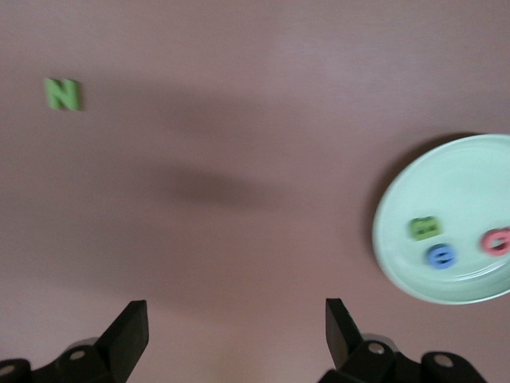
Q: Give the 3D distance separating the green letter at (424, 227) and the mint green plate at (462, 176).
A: I'd say 2.7 inches.
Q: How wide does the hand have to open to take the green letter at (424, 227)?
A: Roughly 1.3 inches.
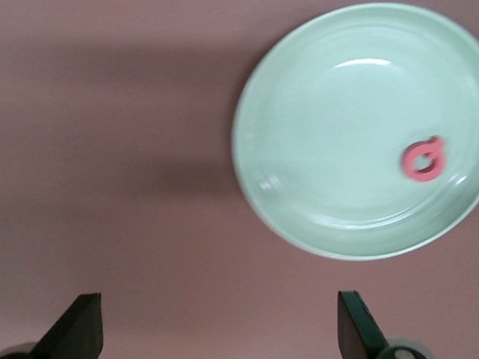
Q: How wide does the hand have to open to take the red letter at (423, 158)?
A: Roughly 1.3 inches.
